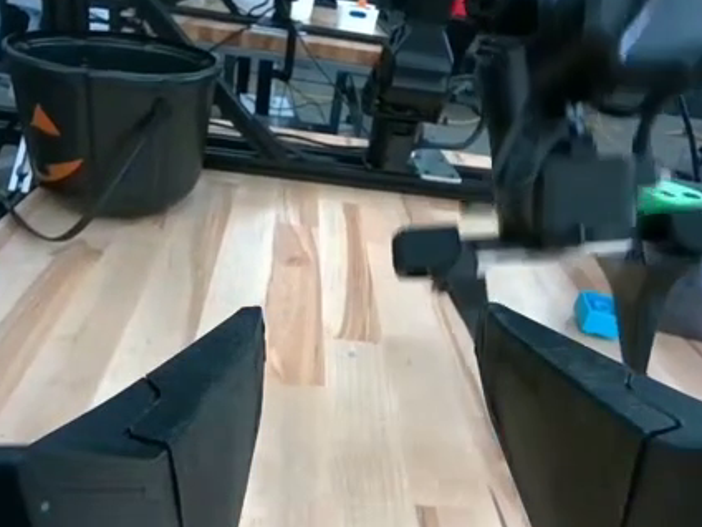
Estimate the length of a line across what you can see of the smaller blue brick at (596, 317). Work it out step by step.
Real size ~ 3.6 cm
Opposite edges: (596, 292), (596, 335)
Size in pixels = 335 - 292 = 43 px
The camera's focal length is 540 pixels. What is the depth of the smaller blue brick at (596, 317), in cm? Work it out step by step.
Distance from the camera = focal length * real size / size in pixels = 540 * 3.6 / 43 = 45.2 cm
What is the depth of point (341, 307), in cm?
42.1
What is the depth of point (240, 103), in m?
0.600
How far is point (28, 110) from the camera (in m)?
0.428
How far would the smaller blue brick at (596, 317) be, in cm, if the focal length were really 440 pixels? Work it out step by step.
Distance from the camera = focal length * real size / size in pixels = 440 * 3.6 / 43 = 36.8 cm
